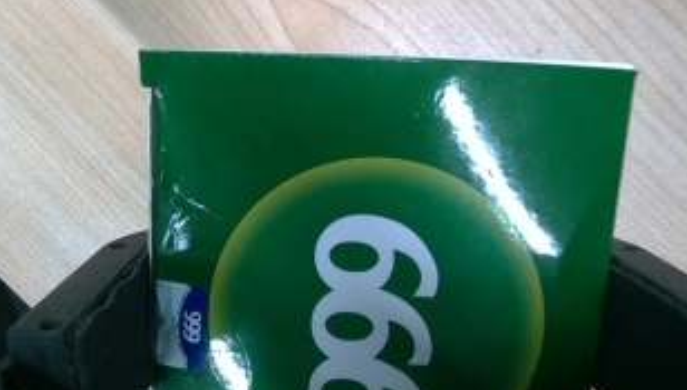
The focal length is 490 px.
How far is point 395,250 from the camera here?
0.076 meters

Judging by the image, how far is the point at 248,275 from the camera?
0.251 ft

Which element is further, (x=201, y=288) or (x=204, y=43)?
(x=204, y=43)

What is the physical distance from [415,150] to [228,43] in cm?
9.8

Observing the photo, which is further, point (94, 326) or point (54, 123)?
point (54, 123)

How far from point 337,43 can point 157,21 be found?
0.056 m

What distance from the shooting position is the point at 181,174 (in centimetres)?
7.5

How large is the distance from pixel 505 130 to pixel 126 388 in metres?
0.069

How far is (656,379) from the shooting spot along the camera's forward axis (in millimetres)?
71

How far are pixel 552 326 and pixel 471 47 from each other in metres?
0.096

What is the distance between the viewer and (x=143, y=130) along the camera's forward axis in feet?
0.500

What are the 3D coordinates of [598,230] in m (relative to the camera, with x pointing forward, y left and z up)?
(0.076, -0.039, -0.006)

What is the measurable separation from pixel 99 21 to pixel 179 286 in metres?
0.113

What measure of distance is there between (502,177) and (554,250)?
14 mm

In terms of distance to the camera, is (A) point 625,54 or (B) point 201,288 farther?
(A) point 625,54

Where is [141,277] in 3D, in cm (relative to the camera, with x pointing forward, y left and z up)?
(7.6, 3.3, -1.3)

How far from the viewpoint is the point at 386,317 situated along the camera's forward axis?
3.02 inches

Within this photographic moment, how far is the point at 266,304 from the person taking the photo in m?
0.077

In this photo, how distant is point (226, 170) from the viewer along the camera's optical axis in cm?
7.5

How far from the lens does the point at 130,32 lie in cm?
15.1

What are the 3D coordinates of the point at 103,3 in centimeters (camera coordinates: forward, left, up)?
(15.0, 7.5, 6.0)
